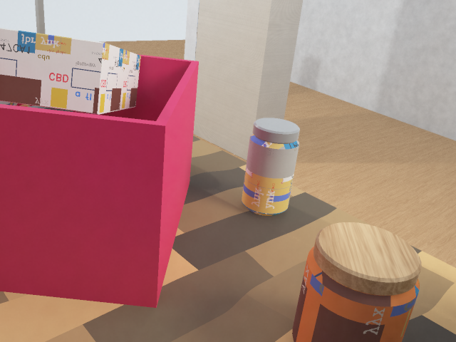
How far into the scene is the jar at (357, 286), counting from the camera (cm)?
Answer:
31.3 cm
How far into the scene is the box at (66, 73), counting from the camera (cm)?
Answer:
39.8 cm
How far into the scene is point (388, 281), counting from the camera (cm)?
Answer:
30.8 cm
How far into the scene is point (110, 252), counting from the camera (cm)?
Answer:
38.0 cm
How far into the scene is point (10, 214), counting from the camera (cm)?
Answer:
36.8 cm
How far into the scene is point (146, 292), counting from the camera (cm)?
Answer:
39.5 cm
